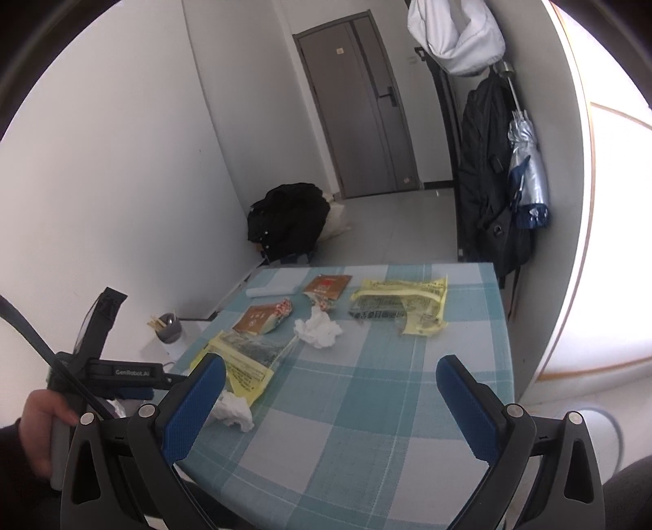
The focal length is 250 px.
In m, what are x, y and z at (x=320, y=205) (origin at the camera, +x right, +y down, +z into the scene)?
(-0.064, -0.430, 1.348)

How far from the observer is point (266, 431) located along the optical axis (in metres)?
0.212

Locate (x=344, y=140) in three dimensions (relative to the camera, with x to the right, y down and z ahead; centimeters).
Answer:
(12.3, -144.4, 225.5)

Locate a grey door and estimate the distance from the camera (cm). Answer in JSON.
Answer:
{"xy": [359, 110], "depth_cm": 201.5}

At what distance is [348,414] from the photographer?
21.0cm

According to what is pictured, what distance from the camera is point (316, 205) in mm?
1322

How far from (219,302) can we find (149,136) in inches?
35.71

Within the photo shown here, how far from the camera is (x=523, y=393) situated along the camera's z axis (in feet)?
1.417

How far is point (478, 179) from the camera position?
1.324ft

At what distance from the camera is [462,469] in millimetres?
132

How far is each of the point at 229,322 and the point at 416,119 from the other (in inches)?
94.07

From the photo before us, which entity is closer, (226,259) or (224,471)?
(224,471)

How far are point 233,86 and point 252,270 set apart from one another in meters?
1.253

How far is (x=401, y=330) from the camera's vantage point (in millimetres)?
279

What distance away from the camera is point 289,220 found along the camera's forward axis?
119.1 centimetres

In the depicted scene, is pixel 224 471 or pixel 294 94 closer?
pixel 224 471

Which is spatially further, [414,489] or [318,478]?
[318,478]

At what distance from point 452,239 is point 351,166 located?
1.552 metres
